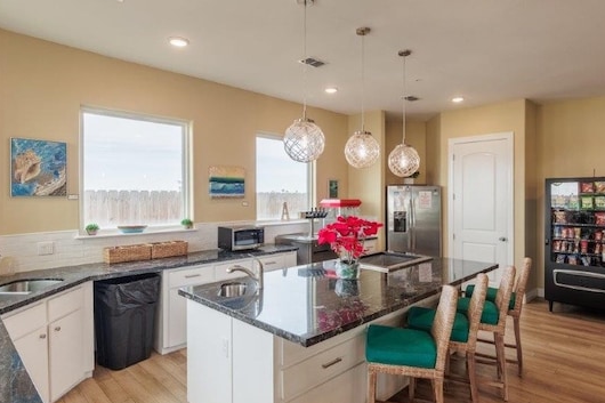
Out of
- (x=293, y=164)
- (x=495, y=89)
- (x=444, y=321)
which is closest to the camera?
(x=444, y=321)

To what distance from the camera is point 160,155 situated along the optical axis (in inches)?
166

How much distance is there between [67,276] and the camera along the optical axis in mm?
3085

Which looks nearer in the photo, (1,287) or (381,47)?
(1,287)

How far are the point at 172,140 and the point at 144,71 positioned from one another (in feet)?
2.46

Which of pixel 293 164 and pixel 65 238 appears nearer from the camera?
pixel 65 238

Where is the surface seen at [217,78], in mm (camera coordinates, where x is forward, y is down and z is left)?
(4372, -1376, 945)

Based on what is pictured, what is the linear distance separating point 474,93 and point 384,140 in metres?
1.51

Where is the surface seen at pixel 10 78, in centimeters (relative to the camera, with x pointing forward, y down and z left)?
(323, -100, 235)

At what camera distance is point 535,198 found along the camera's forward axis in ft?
17.5

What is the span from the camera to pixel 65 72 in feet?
11.5

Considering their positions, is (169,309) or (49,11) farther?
(169,309)

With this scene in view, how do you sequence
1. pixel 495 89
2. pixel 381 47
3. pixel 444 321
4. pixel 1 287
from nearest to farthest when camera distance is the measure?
pixel 444 321 → pixel 1 287 → pixel 381 47 → pixel 495 89

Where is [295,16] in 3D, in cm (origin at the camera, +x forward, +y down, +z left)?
(286, -136, 5)

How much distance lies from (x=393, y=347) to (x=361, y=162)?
1772mm

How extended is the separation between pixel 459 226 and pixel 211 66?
4065mm

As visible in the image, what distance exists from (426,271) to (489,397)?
100 cm

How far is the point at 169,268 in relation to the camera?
3.55 m

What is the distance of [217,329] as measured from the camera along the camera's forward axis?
7.49 feet

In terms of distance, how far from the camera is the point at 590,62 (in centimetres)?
365

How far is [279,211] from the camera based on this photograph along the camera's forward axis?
17.5ft

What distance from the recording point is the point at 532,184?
5241 mm

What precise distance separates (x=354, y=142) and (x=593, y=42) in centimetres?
219
